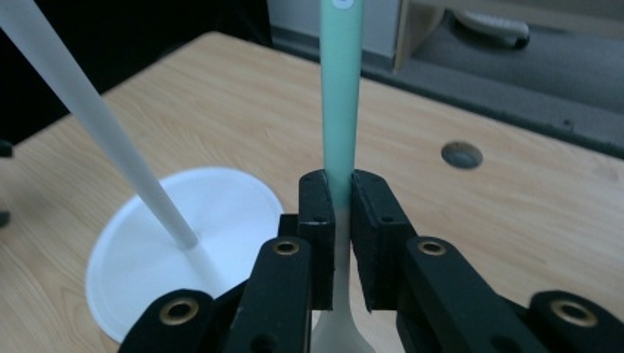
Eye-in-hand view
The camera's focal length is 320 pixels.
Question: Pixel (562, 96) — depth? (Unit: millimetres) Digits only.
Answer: 1295

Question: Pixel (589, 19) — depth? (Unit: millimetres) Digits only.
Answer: 989

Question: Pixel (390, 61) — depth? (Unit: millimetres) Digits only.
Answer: 1486

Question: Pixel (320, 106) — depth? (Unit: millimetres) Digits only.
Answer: 480

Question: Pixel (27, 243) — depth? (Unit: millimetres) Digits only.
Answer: 361

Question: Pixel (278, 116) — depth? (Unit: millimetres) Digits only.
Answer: 471

